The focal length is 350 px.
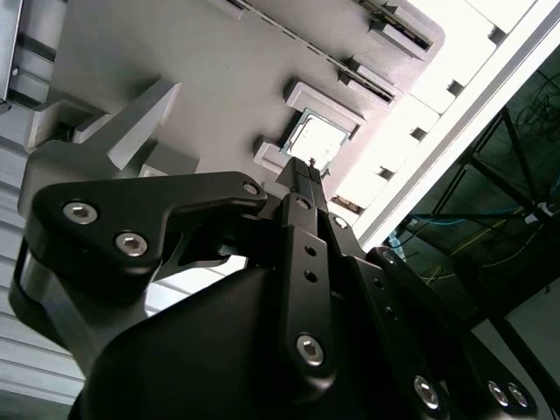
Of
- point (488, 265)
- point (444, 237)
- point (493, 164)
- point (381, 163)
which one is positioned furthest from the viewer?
point (488, 265)

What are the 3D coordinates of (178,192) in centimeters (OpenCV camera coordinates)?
(-2.8, -0.4, 9.6)

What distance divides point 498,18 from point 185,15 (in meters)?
0.206

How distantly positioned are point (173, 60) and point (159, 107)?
0.136 feet

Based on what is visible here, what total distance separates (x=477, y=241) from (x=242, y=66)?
143.1 centimetres

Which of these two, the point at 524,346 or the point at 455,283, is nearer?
the point at 524,346

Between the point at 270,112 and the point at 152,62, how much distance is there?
8.5cm

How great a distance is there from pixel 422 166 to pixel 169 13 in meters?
0.217

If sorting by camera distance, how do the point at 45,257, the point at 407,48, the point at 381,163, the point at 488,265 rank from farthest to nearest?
the point at 488,265 > the point at 381,163 > the point at 407,48 > the point at 45,257

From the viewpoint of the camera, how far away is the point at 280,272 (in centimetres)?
8.8

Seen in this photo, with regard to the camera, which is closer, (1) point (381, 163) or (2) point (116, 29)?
(2) point (116, 29)

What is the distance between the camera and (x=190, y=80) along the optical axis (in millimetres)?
234

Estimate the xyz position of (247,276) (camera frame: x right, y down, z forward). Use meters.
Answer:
(-0.008, 0.017, 0.088)

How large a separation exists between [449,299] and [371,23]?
62.87 inches

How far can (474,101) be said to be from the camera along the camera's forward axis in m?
0.257

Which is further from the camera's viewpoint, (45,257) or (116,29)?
(116,29)

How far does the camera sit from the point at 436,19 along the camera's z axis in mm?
227

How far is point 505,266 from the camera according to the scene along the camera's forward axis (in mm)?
1463

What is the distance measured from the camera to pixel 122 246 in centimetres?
7.1

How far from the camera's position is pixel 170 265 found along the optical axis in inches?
4.15

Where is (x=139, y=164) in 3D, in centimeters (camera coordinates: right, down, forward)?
(-10.6, -3.3, 26.3)

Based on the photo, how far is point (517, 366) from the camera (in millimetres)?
1384

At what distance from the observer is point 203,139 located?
25.6cm
